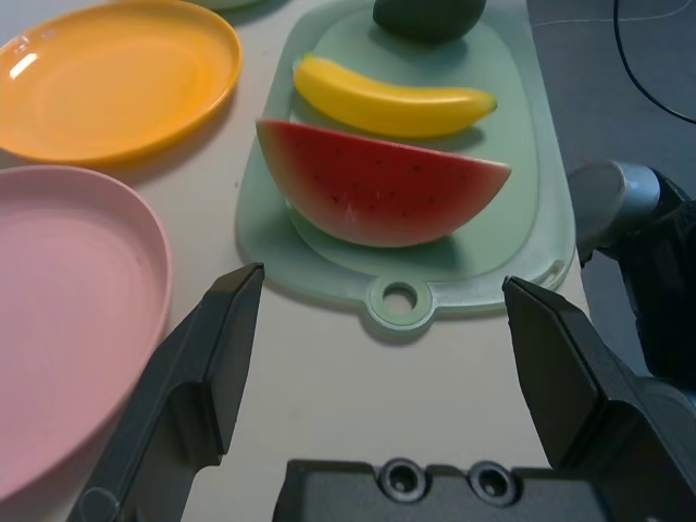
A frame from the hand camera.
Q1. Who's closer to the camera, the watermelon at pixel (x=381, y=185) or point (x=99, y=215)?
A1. The watermelon at pixel (x=381, y=185).

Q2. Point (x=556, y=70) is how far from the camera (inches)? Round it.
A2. 63 in.

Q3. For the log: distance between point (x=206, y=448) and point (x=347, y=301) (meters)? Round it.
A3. 0.13 m.

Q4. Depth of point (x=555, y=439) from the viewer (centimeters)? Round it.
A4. 9 cm.

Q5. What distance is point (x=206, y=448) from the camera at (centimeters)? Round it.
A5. 9 cm.

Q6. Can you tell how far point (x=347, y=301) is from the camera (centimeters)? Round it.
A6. 22 cm.

